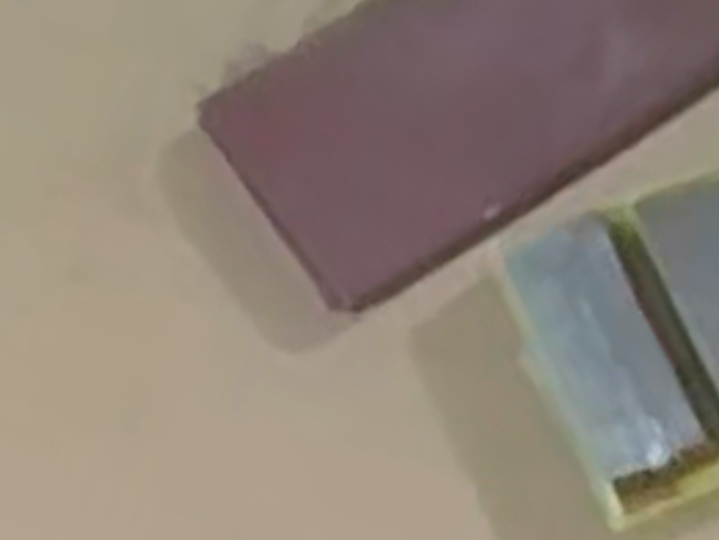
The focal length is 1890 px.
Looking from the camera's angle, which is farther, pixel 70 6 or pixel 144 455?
pixel 70 6

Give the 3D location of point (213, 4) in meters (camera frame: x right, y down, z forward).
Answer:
(-0.032, -0.059, 0.421)

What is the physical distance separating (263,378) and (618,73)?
0.320 feet

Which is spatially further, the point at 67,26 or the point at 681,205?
the point at 67,26

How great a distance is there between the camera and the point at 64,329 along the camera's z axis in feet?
1.293

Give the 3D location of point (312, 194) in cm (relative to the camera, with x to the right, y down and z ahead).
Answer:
(-1.0, -1.6, 38.9)

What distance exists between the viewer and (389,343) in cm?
38.5

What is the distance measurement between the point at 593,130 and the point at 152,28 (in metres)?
0.102

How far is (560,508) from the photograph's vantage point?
0.370 m

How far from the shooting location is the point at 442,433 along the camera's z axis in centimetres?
37.9

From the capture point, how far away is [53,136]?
1.352 feet

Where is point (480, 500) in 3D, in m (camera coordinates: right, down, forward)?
(0.024, 0.046, 0.373)

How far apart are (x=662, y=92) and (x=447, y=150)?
0.154ft

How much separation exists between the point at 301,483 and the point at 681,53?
12.0cm

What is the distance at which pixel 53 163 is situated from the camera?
1.342ft

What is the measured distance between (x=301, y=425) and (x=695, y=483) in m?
0.080

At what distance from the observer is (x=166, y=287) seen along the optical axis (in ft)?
1.295

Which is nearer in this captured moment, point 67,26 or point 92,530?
point 92,530

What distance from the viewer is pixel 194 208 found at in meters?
0.400

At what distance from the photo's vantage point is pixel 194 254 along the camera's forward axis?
0.396 metres
